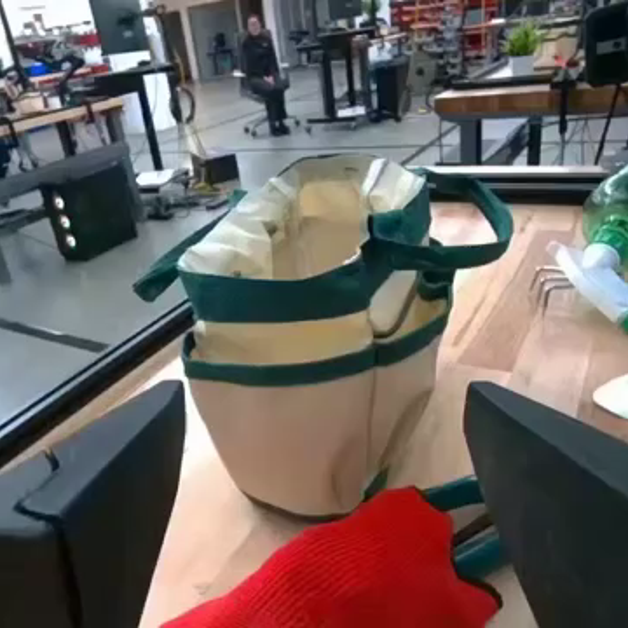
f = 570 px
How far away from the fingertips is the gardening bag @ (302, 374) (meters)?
0.133 meters.
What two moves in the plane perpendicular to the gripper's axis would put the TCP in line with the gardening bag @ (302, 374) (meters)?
Left 0.001 meters; down 0.049 meters.
